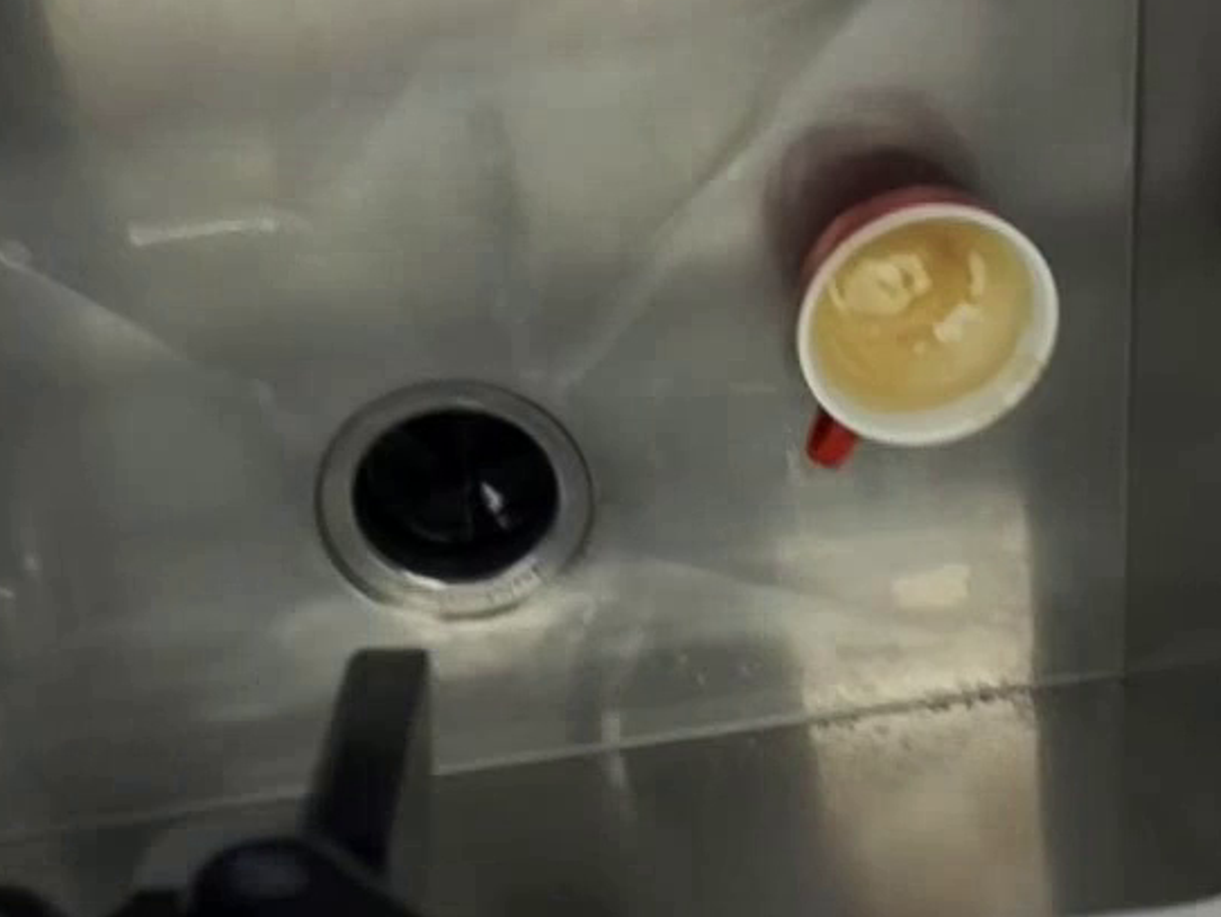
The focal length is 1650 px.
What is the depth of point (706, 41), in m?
0.605
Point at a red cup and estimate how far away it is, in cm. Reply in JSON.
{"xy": [929, 316], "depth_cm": 62.2}
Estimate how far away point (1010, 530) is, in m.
0.716
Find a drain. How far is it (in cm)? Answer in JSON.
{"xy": [453, 499], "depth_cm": 70.4}
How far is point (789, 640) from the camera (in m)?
0.745
